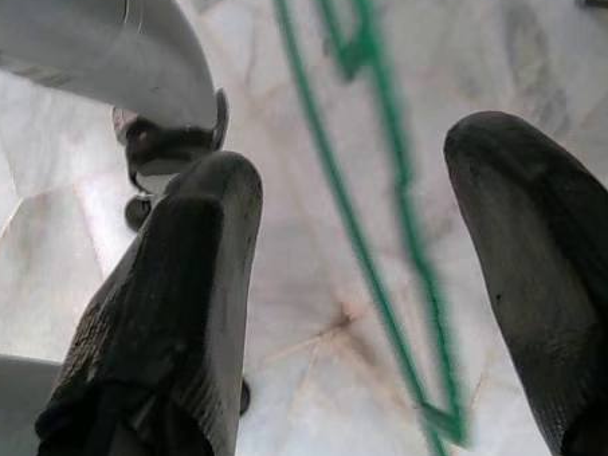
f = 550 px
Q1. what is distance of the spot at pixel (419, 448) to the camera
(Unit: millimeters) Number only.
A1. 757

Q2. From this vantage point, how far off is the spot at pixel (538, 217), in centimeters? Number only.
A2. 6.9

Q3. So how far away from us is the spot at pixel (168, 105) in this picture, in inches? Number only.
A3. 15.5

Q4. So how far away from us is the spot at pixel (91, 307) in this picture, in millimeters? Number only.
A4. 76

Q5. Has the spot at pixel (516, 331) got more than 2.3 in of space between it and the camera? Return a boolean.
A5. true

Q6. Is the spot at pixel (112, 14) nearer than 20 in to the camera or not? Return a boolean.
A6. true

